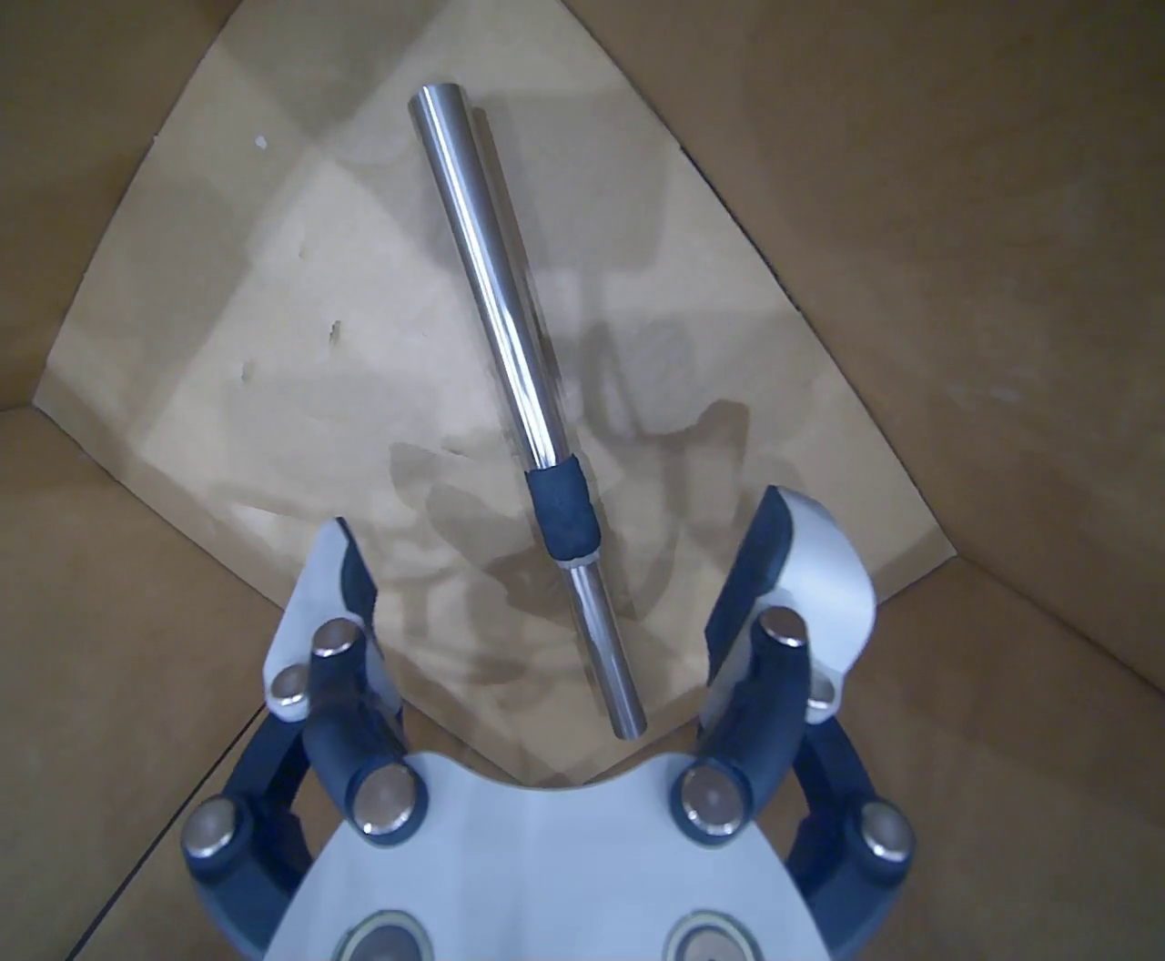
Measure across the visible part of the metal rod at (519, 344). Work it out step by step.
Actual span ≈ 22.1 cm
Endpoints: (438, 84), (641, 735)
Apparent span = √((641 − 438)² + (735 − 84)²) = 682 px
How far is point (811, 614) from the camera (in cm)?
8.1
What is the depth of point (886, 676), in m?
0.15
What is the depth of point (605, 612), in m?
0.16
